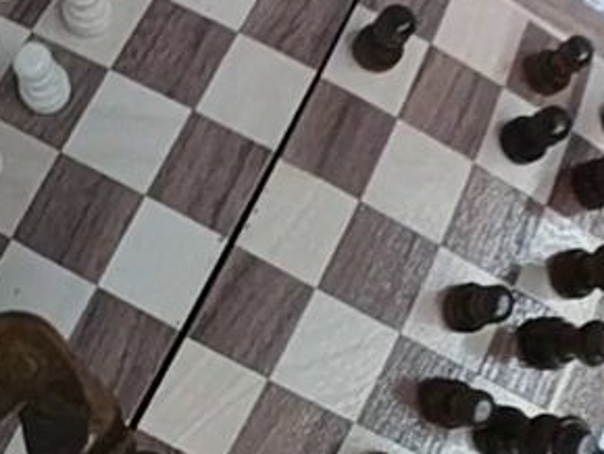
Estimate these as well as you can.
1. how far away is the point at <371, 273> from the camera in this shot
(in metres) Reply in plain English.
In this image, the depth of the point at <371, 273> is roughly 0.218 metres.
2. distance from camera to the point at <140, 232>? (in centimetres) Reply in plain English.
The point at <140, 232> appears at a camera distance of 20.6 centimetres.
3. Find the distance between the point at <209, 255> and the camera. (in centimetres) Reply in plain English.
Relative to the camera, the point at <209, 255> sits at a depth of 20.9 centimetres.
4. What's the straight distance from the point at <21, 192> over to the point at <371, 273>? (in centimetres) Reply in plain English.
The vector from the point at <21, 192> to the point at <371, 273> has a length of 10.9 centimetres.
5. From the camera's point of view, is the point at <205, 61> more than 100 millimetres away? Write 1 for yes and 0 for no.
1
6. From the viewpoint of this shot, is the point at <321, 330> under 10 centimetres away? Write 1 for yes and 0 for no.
0
